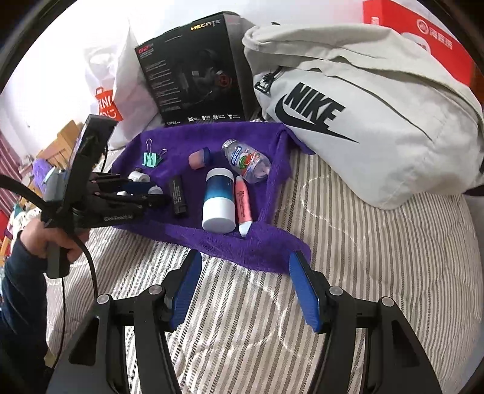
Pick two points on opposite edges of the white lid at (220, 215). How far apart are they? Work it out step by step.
Physical span ≈ 3.4 cm
Endpoints: (202, 215), (235, 215)
Span in the image = 235 - 202 = 33 px
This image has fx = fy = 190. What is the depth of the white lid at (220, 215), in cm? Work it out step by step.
Depth = focal length × physical span / span in the image = 190 × 3.4 / 33 = 19.6 cm
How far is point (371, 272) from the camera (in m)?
0.15
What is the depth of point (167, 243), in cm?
21.9
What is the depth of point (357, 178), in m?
0.19
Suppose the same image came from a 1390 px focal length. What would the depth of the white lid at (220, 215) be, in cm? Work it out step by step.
Depth = focal length × physical span / span in the image = 1390 × 3.4 / 33 = 143.2 cm
